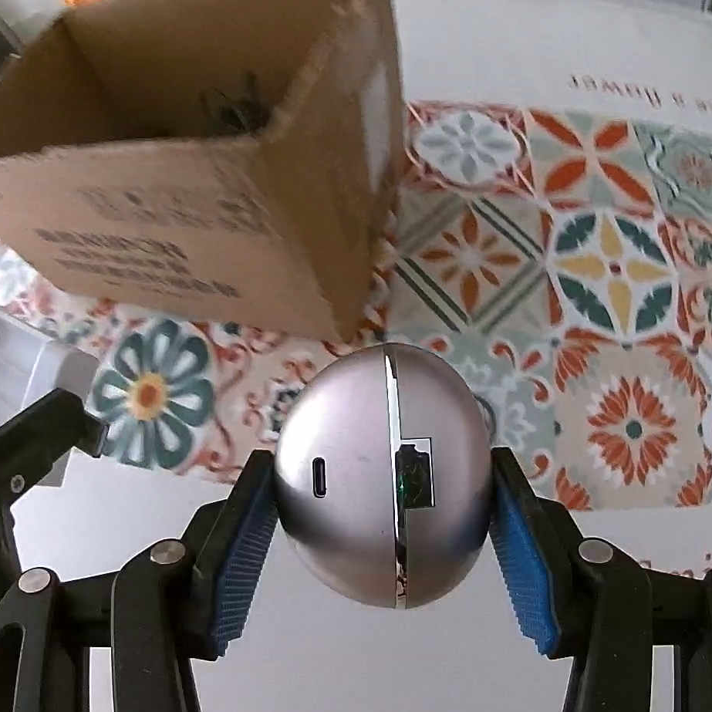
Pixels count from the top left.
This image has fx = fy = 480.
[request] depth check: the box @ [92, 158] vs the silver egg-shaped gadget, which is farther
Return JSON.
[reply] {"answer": "box"}
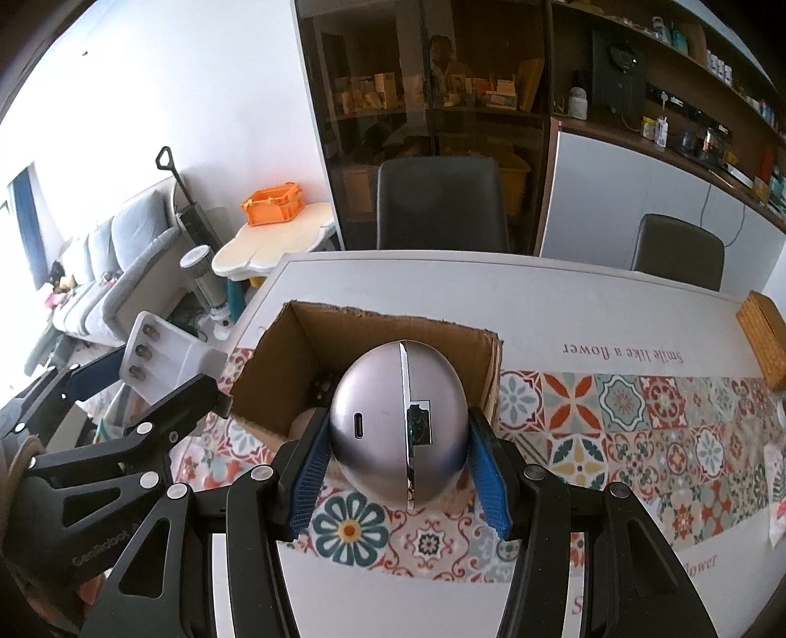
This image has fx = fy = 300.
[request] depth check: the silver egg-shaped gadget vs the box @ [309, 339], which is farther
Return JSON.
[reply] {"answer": "box"}
